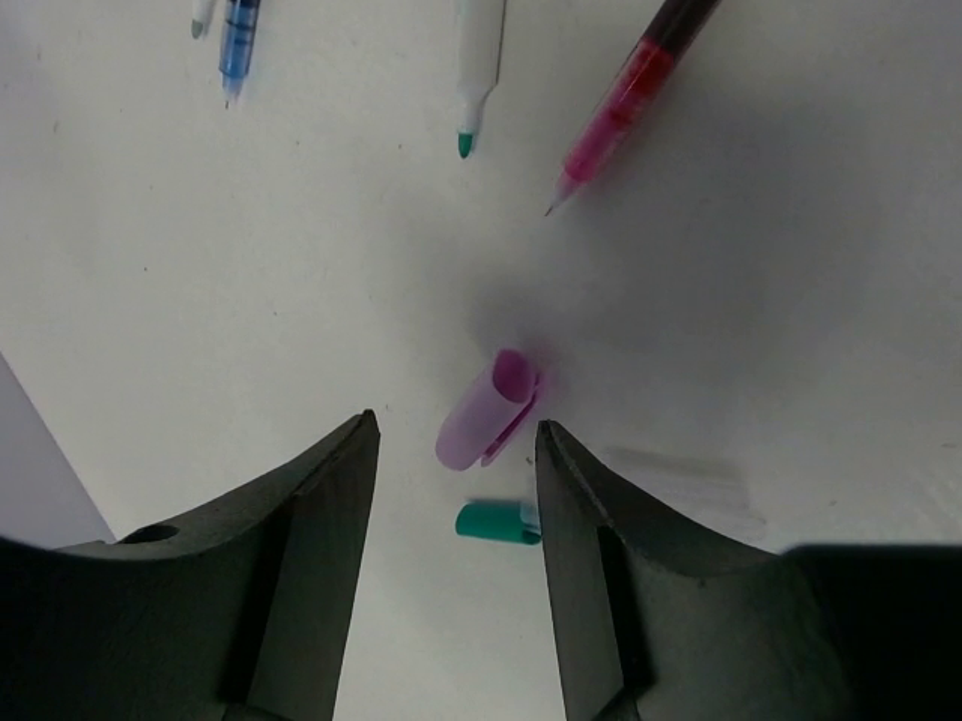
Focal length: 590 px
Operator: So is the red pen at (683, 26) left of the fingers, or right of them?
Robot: Right.
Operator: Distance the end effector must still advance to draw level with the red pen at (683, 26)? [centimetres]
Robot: About 5.6 centimetres.
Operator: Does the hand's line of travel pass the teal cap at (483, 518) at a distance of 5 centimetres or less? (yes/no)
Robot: No.
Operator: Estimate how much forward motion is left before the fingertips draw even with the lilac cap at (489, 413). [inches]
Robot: About 0.7 inches.
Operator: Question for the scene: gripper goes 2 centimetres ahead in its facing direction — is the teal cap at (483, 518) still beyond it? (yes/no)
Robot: No.
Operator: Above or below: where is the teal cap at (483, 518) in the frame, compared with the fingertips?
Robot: Below.
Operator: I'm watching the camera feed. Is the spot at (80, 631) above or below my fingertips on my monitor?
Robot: Below.
